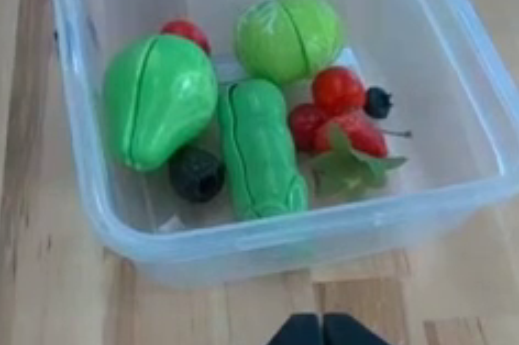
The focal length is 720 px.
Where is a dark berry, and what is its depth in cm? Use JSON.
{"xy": [194, 168], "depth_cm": 31.5}
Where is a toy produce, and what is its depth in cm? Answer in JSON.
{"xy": [161, 80], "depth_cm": 30.2}
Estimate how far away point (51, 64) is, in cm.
35.8
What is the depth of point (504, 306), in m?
0.311
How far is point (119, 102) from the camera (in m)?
0.303
